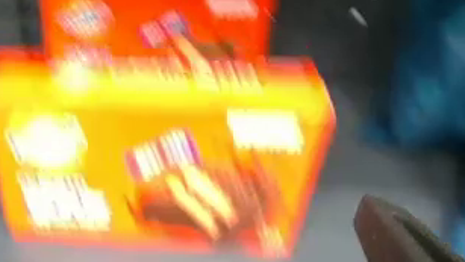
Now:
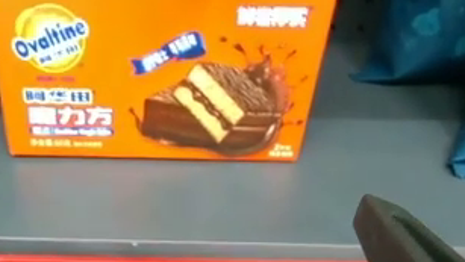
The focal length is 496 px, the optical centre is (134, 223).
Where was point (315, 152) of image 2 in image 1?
[309, 240]
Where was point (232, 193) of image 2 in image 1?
out of view
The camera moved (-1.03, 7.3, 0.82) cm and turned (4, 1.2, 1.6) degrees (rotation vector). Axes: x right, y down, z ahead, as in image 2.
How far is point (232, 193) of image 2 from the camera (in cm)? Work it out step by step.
Match in image 1: out of view, so can't triangulate
Estimated depth ≈ 28.3 cm
